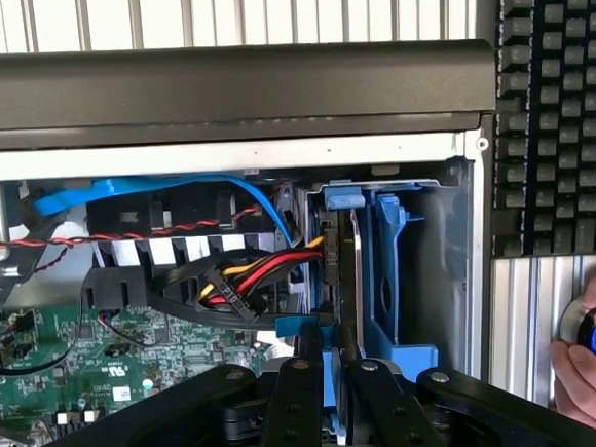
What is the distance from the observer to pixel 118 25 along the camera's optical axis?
310mm

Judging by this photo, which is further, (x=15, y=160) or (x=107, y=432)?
(x=15, y=160)

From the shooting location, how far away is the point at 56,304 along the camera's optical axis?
1.044 ft

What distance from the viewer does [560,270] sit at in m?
0.36

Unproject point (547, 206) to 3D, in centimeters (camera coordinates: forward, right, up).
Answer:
(31.0, 19.2, 1.3)

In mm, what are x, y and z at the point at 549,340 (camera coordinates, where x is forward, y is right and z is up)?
(365, 228, -106)

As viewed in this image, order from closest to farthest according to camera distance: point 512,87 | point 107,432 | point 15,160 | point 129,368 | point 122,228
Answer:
point 107,432
point 15,160
point 122,228
point 512,87
point 129,368

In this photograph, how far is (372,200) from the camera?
8.08 inches

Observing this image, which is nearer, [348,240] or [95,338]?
[348,240]

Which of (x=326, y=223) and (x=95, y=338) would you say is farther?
(x=95, y=338)

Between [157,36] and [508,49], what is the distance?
266mm

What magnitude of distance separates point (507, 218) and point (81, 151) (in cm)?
29.9

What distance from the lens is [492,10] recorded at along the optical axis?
1.011 ft

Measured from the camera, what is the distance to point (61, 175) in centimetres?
15.4

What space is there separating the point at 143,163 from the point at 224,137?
3.3 cm

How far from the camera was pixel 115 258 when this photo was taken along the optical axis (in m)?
0.23

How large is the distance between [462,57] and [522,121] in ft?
0.57

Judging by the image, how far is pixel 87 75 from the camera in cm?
14.9

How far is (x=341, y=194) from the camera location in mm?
174

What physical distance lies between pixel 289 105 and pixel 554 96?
247mm

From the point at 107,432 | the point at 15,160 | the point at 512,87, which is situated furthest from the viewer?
the point at 512,87

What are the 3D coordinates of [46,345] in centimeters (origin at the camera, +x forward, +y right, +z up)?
(31.5, -19.9, -9.7)

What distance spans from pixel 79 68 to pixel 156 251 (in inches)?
4.36
